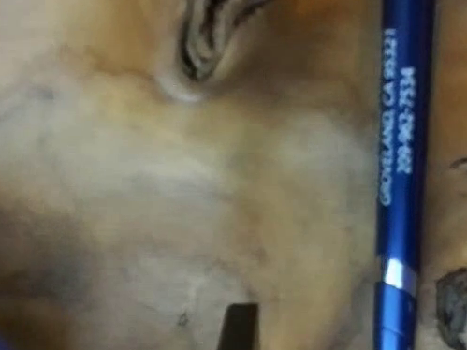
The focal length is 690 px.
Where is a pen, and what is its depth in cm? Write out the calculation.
Pixel: (399, 234)
Edges: (379, 174), (424, 176)
Size in pixels = √((424 − 379)² + (176 − 174)²) = 45 px
Real size ≈ 1.0 cm
Distance from the camera = focal length × real size / size in pixels = 690 × 1.0 / 45 = 15.3 cm
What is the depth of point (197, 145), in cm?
16.1
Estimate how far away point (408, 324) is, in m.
0.176
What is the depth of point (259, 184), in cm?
17.1
